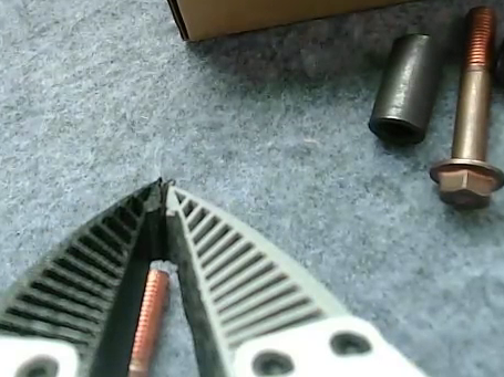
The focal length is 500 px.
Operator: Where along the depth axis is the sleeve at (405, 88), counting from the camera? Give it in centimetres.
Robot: 16.3 cm.
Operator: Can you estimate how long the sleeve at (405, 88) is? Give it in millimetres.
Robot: 38 mm.
